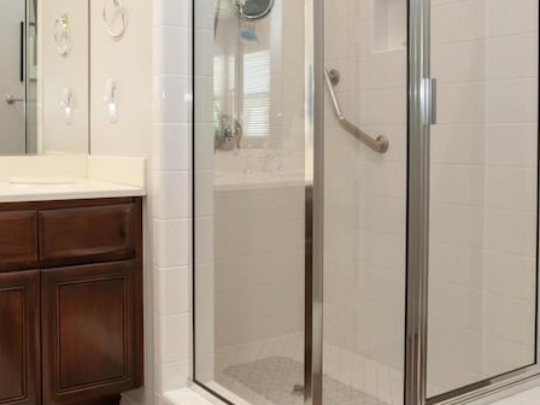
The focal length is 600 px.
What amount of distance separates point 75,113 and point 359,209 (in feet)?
3.87

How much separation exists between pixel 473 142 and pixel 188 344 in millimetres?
1195

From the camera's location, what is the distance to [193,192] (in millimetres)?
1976

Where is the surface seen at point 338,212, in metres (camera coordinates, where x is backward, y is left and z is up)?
(-2.02, -0.22, -0.03)

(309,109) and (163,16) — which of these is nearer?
(309,109)

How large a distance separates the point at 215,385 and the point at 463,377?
0.79 metres

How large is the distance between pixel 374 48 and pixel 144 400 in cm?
149

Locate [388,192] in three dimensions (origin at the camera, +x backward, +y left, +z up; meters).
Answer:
(-2.08, -0.40, 0.04)

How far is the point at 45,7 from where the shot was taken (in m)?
2.34

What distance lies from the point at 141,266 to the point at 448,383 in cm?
104

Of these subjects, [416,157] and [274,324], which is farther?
[274,324]

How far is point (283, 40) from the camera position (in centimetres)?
194

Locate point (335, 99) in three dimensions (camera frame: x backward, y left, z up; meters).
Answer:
(-2.03, -0.22, 0.35)

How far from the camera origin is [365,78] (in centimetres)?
222

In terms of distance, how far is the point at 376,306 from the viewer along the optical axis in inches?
84.7

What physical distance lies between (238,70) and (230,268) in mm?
668

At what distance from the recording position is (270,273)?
204 centimetres

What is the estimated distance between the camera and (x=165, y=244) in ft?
6.32

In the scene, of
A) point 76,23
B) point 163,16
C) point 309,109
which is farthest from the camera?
point 76,23

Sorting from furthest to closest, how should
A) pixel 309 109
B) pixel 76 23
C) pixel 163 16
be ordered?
pixel 76 23
pixel 163 16
pixel 309 109

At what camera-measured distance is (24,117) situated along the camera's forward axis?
2332mm

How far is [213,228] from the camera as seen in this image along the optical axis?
78.7 inches
